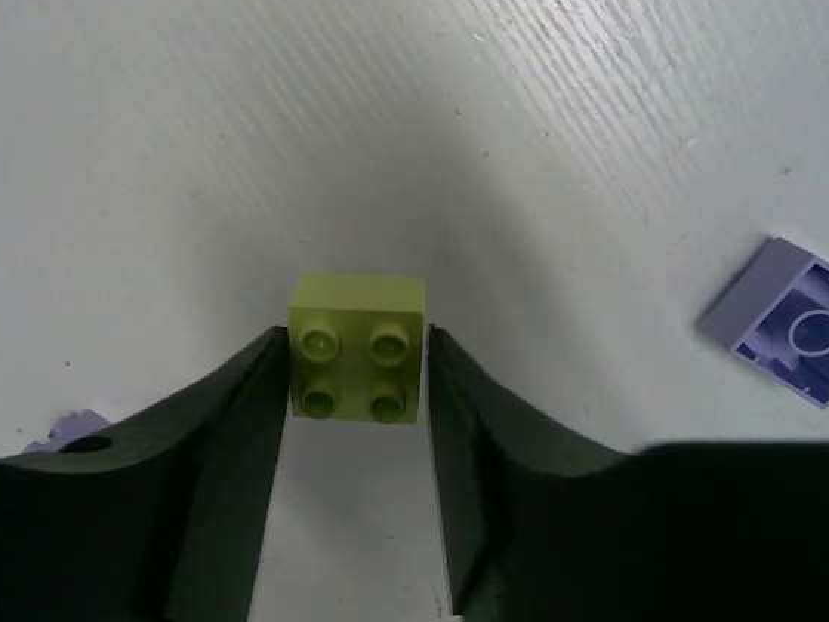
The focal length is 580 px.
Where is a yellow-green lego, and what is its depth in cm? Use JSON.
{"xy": [357, 326], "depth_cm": 13.3}
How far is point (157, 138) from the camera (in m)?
0.179
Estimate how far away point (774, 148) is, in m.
0.155
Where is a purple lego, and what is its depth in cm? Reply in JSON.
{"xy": [785, 317], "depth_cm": 14.9}
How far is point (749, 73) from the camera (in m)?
0.150
